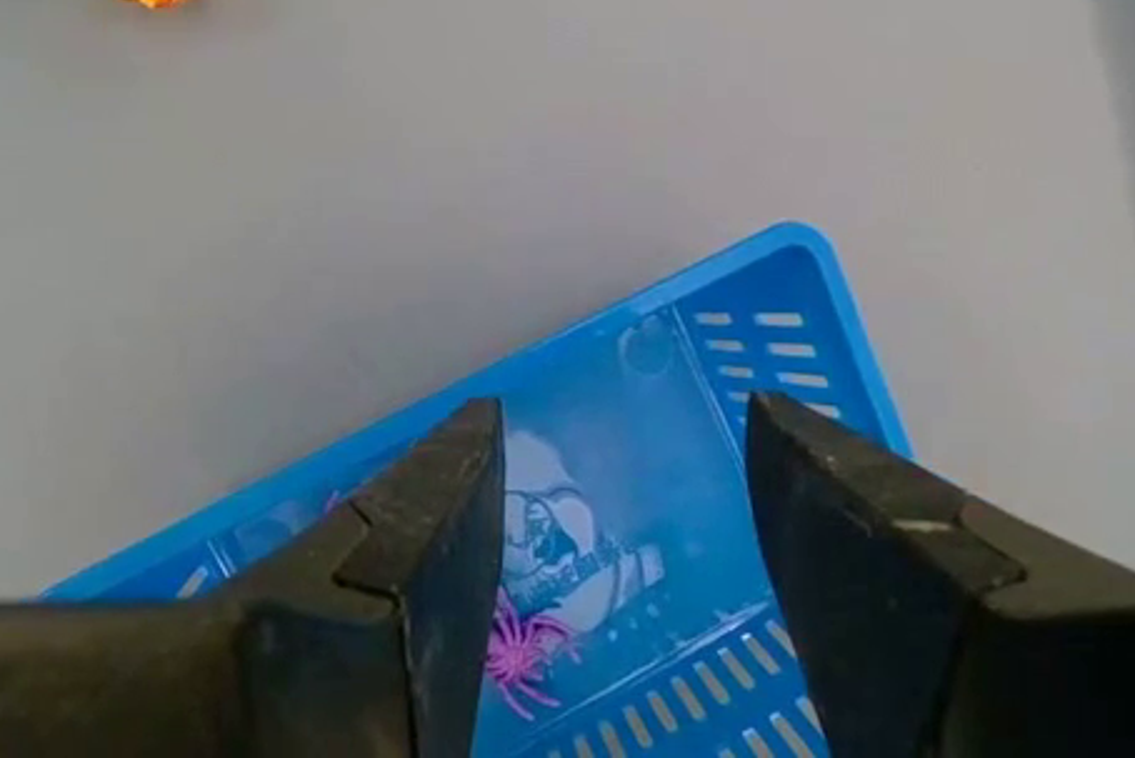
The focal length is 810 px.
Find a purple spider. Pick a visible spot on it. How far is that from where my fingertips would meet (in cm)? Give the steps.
Where the fingertips would meet: at (620, 443), depth ≈ 10.9 cm
Purple spider: at (523, 636), depth ≈ 19.8 cm
Forward = object depth - fingertip depth = 19.8 - 10.9 = 8.9 cm
Right of the fingertips ≈ -1.5 cm
Down from the fingertips ≈ 6.3 cm
Straight-line distance = √(forward² + right² + down²) = √(8.9² + (-1.5)² + 6.3²) = 11.0 cm
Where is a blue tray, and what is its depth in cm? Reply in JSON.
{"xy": [633, 566], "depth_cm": 20.3}
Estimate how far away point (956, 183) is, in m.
0.217
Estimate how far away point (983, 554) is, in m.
0.064
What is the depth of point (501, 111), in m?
0.192
